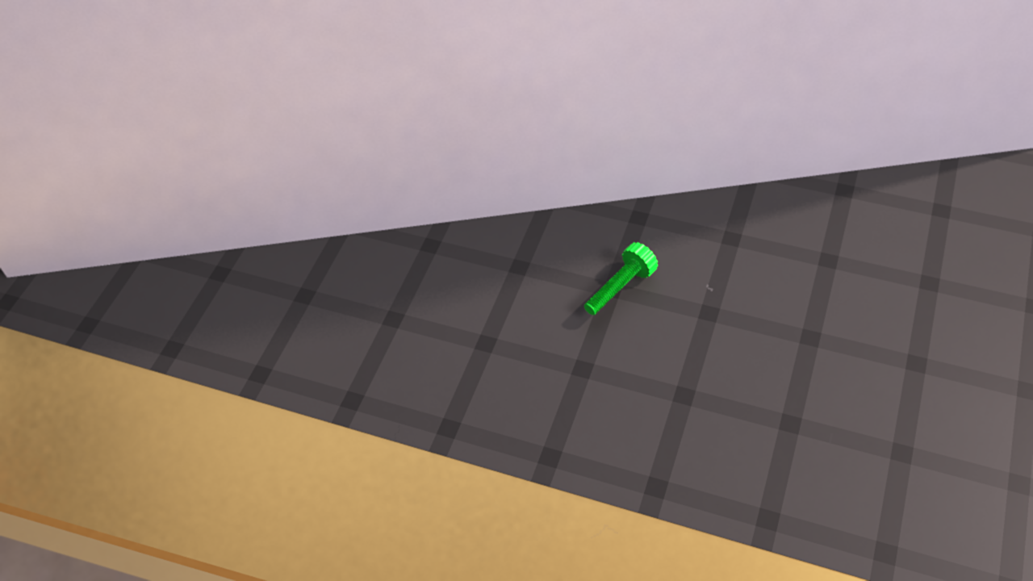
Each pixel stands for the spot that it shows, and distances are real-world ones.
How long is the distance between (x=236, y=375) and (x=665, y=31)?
0.176m

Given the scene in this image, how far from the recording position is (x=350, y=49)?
1.069 feet

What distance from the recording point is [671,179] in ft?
1.275

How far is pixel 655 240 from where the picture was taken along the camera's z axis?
0.382 meters

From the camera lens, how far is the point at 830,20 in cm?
33.8

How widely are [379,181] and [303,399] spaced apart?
0.257ft

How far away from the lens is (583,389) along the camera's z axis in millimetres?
347

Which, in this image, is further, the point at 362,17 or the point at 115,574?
the point at 115,574

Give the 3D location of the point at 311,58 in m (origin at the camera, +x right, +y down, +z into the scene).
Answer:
(-0.062, -0.070, 0.327)

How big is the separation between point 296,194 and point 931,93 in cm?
21.8

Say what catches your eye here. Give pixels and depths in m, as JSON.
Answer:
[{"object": "bolt", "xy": [633, 265], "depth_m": 0.365}]

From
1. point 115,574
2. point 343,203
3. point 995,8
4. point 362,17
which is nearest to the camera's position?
point 362,17

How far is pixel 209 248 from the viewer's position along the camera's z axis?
15.33 inches

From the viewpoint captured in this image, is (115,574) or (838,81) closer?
(838,81)

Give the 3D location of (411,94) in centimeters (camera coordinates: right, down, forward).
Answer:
(-3.3, -6.2, 34.2)

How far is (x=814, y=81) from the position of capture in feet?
1.176

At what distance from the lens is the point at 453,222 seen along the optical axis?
1.287 feet

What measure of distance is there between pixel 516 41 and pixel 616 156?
6.4cm
